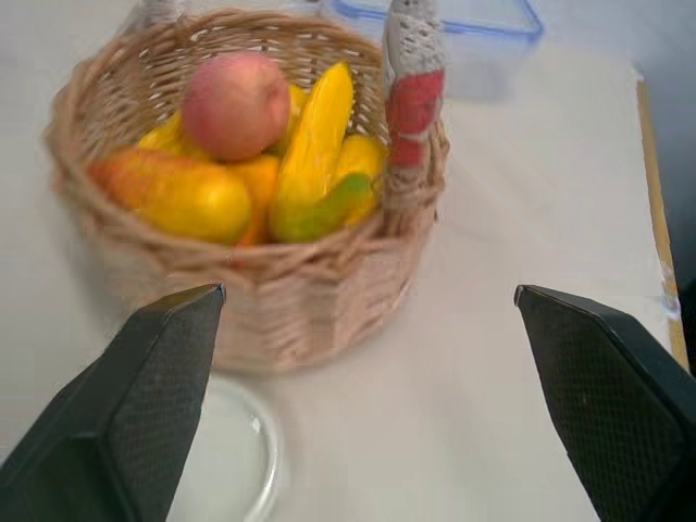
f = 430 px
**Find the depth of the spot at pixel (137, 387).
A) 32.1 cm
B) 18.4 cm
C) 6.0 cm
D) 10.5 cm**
C) 6.0 cm

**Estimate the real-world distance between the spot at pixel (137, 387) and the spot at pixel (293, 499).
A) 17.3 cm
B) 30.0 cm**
A) 17.3 cm

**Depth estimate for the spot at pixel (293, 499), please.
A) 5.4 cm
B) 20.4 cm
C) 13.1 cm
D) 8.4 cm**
B) 20.4 cm

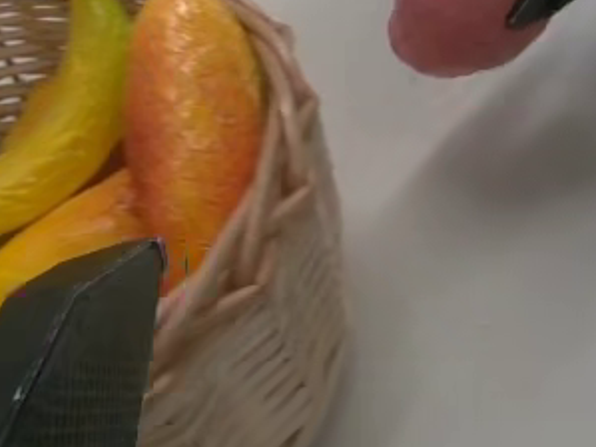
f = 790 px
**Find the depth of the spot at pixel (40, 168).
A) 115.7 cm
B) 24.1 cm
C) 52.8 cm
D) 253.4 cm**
B) 24.1 cm

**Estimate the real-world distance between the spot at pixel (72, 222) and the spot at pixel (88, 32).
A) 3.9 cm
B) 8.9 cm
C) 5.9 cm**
C) 5.9 cm

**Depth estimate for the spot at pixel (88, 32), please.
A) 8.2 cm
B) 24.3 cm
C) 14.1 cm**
B) 24.3 cm

